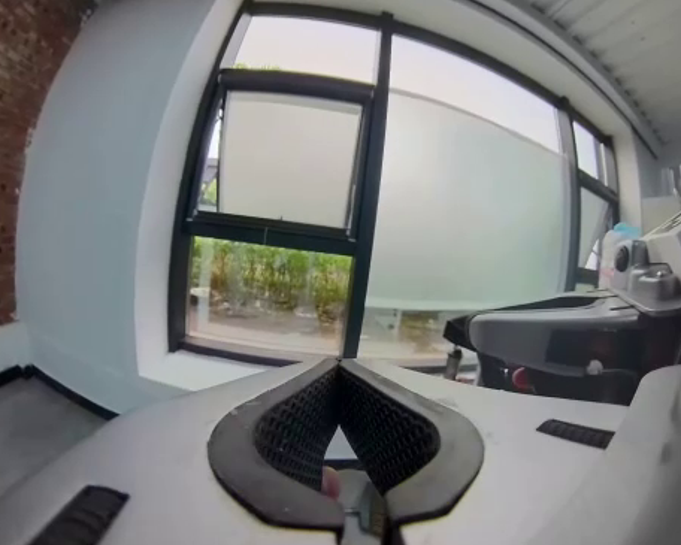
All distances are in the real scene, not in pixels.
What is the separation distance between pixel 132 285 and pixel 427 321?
4.731ft

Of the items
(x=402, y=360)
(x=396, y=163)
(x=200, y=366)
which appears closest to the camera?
(x=200, y=366)

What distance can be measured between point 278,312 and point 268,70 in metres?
1.321

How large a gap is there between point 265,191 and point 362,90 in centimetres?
75.8

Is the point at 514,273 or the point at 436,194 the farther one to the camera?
the point at 514,273

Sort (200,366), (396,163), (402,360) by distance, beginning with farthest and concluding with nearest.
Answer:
(402,360), (396,163), (200,366)

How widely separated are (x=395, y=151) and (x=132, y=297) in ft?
4.617

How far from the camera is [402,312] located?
1.225 m

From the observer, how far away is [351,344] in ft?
3.609

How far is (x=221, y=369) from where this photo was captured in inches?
38.42

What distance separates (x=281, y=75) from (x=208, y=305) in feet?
4.309

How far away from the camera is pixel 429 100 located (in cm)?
107.5

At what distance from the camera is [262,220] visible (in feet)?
3.283

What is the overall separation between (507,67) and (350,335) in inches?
84.86

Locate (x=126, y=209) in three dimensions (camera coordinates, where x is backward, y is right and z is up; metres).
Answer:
(-0.666, -0.847, 0.229)

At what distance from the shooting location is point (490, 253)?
1.249 m

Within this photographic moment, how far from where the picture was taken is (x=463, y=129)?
112.5 centimetres

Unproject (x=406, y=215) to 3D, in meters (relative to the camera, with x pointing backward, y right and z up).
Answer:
(-1.149, 0.354, 0.297)

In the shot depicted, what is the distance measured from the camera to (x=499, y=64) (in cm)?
104.8

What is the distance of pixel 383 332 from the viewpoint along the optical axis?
1226 mm

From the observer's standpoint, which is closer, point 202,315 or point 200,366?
point 200,366

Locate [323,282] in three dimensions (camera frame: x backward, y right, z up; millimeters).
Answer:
(-1181, -89, -56)

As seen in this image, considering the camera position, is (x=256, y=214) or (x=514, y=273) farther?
(x=514, y=273)
